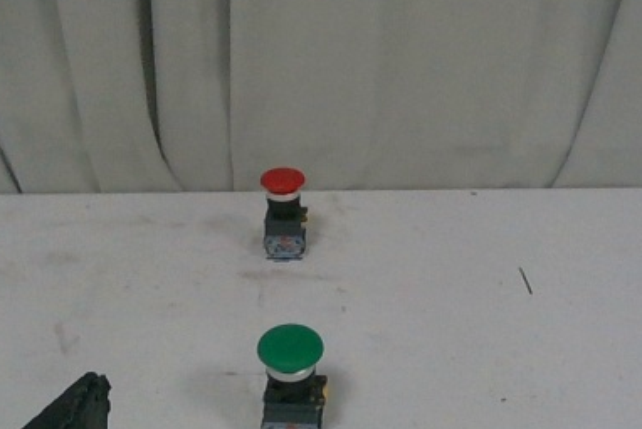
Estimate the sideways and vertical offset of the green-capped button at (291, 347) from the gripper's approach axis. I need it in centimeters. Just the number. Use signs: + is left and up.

1.5, -18.5

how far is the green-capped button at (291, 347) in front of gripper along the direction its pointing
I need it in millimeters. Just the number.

224

